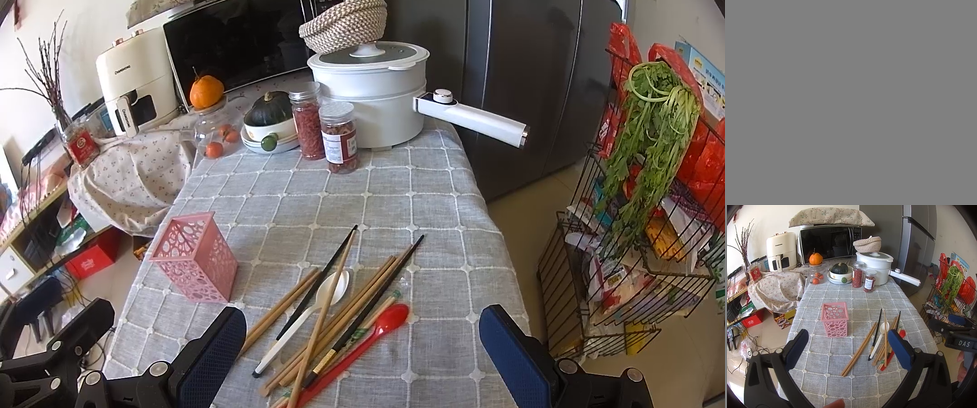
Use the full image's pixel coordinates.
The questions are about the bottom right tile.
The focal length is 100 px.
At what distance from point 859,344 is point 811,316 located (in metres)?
0.223

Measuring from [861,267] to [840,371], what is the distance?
462 millimetres

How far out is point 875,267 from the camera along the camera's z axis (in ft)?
1.562

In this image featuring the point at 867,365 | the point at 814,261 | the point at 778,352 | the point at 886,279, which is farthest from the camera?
the point at 886,279

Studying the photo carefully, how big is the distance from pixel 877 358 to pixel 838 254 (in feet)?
2.200

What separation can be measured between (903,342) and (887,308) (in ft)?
1.227

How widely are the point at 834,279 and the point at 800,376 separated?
494mm

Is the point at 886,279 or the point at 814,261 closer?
the point at 814,261

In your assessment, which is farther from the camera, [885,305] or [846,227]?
[846,227]

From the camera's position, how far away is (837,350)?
0.915 ft

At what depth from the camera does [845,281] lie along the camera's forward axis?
49.9 cm

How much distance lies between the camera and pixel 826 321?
0.247 m

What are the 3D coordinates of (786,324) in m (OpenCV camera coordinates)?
(-0.505, 0.171, 0.663)

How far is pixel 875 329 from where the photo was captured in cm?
34.0

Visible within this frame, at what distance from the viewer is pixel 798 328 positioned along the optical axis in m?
0.332

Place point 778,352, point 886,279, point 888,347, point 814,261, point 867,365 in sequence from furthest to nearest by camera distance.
point 886,279 → point 814,261 → point 888,347 → point 867,365 → point 778,352

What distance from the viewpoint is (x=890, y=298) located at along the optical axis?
485 millimetres

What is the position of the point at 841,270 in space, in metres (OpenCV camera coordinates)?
(-0.038, -0.187, 0.536)

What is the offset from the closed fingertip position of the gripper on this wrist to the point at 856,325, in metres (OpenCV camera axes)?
(0.034, 0.048, 0.227)

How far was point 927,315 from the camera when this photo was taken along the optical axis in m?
0.507

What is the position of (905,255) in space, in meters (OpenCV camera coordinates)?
(0.406, -0.333, 0.522)

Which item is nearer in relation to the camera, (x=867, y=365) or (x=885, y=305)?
(x=867, y=365)

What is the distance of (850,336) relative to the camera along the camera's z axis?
1.045ft

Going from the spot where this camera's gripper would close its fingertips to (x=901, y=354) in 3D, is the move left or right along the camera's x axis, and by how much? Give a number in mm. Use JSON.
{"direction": "right", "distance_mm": 51}

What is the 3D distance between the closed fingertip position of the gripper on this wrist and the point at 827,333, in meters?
0.186

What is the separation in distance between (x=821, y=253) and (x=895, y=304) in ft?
1.816

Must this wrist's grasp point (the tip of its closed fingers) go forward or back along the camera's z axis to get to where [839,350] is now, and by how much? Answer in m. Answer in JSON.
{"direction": "forward", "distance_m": 0.148}
